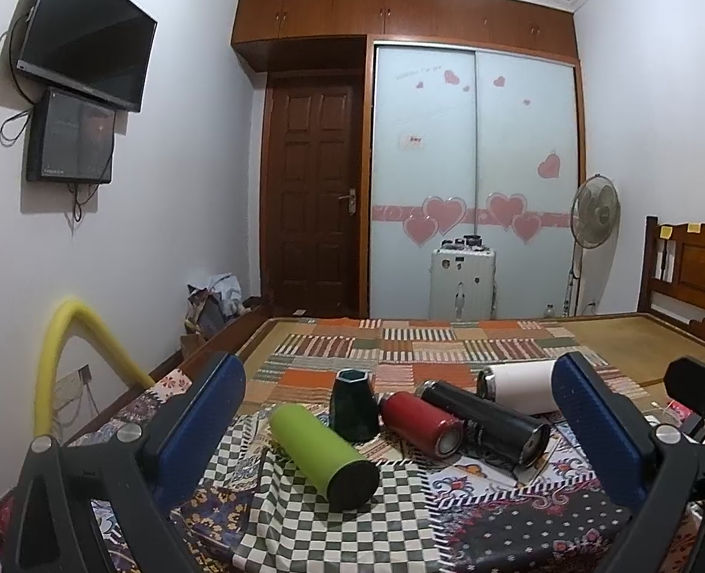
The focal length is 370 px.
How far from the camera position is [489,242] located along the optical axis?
2.328m

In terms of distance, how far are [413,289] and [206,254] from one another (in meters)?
1.397

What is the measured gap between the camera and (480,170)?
7.354 ft

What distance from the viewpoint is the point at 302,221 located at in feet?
9.856

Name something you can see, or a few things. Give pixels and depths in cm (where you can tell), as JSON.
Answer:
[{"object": "patchwork cloth-covered table", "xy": [518, 540], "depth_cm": 26.6}, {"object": "black cup", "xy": [486, 423], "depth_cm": 41.6}, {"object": "yellow foam tube", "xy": [53, 336]}, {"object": "white cup", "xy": [518, 386], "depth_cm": 47.7}, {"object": "dark green cup", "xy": [354, 402], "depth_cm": 48.1}, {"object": "red cup", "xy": [420, 422], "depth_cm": 43.6}]

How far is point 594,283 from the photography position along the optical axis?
2068 mm

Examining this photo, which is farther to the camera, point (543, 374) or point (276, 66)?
point (276, 66)

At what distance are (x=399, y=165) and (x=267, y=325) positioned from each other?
1382 mm

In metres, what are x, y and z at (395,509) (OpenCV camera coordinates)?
(0.037, 0.240, 0.341)

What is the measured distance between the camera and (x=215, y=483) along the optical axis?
41.0 centimetres

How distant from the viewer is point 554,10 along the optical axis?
73.80 inches

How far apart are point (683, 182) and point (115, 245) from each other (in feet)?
8.472

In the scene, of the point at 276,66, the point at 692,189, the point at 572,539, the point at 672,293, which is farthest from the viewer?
the point at 276,66

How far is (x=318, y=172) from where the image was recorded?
2.909 metres

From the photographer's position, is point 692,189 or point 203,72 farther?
point 203,72

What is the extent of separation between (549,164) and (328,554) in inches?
101.45

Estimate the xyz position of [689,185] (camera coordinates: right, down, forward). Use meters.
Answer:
(1.531, -0.427, 1.107)

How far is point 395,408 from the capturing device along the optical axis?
1.566 feet
